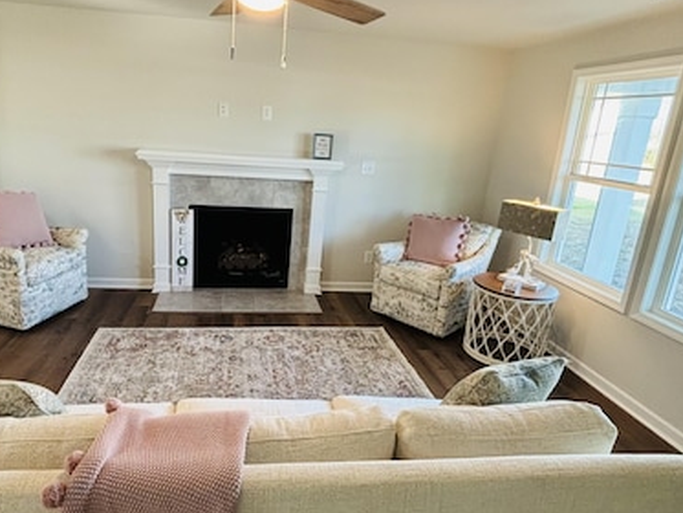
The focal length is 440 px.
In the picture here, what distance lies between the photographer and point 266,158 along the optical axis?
3930 millimetres

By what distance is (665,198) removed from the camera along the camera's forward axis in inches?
112

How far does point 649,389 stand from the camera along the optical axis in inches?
114

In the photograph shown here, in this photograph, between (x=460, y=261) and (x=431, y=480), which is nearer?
(x=431, y=480)

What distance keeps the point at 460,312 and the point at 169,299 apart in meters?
2.53

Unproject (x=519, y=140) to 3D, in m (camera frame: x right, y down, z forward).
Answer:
(1.57, -1.06, 4.21)

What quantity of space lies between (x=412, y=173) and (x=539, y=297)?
1.82m

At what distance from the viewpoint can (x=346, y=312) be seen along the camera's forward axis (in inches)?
159

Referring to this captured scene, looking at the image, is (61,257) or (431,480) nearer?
(431,480)

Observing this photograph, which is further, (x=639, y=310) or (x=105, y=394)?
(x=639, y=310)

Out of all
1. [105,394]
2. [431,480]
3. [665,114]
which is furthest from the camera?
[665,114]

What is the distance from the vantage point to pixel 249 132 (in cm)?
400

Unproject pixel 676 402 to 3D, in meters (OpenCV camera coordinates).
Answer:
(1.86, 0.82, 2.73)

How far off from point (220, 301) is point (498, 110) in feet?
10.6

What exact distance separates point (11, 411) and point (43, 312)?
7.92ft

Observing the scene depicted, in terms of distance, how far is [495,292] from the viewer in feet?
10.5

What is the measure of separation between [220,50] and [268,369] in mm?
2740

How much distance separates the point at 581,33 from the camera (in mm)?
3480

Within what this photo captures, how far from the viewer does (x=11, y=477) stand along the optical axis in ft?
2.80

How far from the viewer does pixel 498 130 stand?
4500mm

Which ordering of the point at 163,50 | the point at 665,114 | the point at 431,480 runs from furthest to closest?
1. the point at 163,50
2. the point at 665,114
3. the point at 431,480

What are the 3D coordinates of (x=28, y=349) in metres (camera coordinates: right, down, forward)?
(-2.18, 0.64, 2.84)

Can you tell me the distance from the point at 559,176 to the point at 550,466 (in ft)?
10.1
